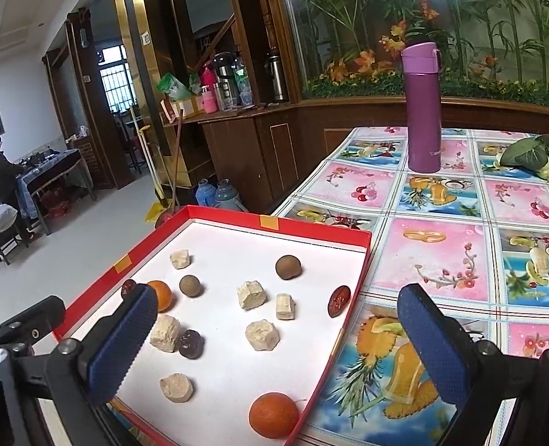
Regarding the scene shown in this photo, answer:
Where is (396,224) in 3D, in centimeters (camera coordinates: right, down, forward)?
(15.5, 0.3, 34.0)

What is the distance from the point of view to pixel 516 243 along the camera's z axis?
9.69 inches

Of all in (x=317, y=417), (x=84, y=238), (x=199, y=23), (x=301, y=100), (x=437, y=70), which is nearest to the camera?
(x=317, y=417)

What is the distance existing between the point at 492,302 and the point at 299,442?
0.675ft

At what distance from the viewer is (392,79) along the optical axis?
1.159 meters

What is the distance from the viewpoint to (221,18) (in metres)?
4.038

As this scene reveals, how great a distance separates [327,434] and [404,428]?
53 mm

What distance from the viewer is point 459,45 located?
2.973 ft

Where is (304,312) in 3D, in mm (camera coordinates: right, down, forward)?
(26, 81, 246)

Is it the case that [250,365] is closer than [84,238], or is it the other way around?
[250,365]

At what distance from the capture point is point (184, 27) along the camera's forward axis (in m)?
1.758

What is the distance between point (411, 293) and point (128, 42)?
248.1 centimetres

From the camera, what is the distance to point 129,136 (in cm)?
353.3

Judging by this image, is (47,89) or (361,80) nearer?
(361,80)

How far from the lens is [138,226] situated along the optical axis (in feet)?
7.407

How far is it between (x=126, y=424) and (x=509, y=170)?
648 millimetres

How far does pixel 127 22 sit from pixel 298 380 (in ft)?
8.164

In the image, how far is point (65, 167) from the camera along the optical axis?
2753mm

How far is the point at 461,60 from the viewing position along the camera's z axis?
3.092 feet

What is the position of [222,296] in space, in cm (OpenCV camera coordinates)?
(-5.1, 7.4, 27.4)

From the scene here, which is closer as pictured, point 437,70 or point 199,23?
point 437,70

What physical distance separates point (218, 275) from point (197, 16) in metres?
5.276

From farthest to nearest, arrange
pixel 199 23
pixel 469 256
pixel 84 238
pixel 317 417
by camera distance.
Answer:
pixel 199 23
pixel 84 238
pixel 469 256
pixel 317 417
